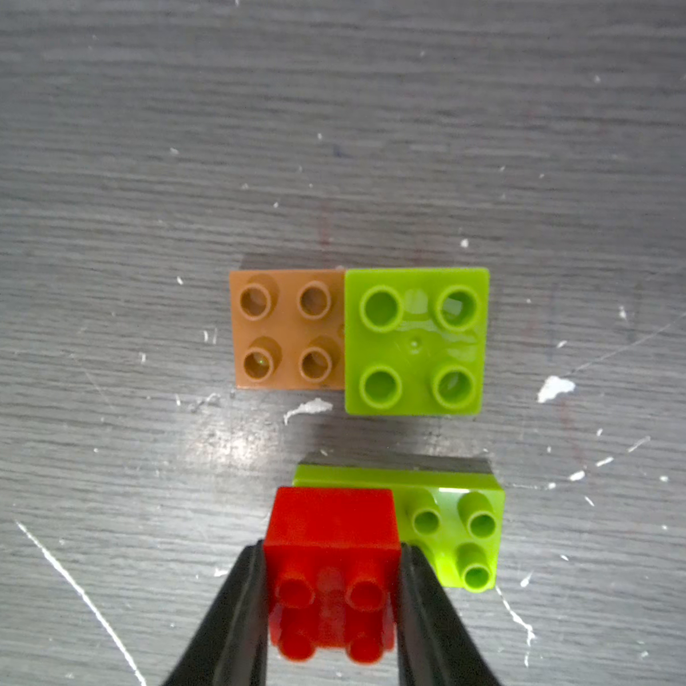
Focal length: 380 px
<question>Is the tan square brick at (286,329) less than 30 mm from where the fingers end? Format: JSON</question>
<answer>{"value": false}</answer>
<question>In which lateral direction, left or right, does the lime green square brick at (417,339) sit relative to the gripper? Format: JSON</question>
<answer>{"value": "right"}</answer>
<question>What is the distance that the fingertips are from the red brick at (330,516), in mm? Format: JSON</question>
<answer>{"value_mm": 12}</answer>
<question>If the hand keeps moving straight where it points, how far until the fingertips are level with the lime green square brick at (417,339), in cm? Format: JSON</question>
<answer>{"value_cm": 1.3}</answer>
